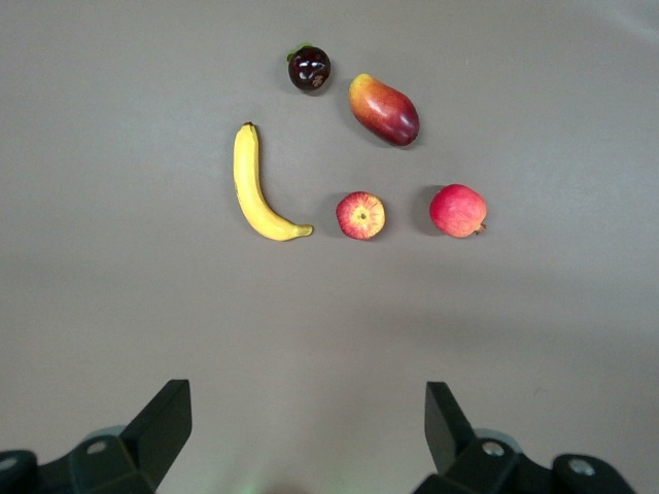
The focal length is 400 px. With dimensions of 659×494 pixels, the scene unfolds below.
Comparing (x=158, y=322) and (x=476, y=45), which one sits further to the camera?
(x=158, y=322)

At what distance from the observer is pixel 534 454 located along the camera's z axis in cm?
67.6

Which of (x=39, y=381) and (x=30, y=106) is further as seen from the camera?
(x=39, y=381)

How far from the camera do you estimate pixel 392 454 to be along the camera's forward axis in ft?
2.254

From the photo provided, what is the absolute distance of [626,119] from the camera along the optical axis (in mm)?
597

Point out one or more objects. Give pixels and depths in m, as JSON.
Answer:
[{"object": "pinkish-red round fruit", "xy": [458, 210], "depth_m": 0.555}, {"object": "curved yellow banana", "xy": [258, 191], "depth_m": 0.605}, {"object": "apple", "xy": [360, 216], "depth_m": 0.569}, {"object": "small dark fruit", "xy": [310, 68], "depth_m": 0.560}, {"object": "red-orange mango", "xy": [383, 109], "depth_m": 0.559}]

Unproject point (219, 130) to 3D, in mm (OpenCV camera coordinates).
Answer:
(-176, -189, 620)

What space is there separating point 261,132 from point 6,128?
0.407m

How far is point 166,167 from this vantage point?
631 mm

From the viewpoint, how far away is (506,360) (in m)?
0.656

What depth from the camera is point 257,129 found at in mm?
618

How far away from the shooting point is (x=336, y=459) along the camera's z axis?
69.3 centimetres

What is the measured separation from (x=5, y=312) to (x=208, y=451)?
1.378ft

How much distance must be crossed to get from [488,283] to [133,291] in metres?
0.583

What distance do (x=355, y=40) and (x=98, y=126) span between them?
0.422 meters

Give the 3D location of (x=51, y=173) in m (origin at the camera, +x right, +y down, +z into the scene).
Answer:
(-0.453, -0.126, 0.637)

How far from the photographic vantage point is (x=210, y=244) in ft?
2.124

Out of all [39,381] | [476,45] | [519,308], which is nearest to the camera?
[476,45]
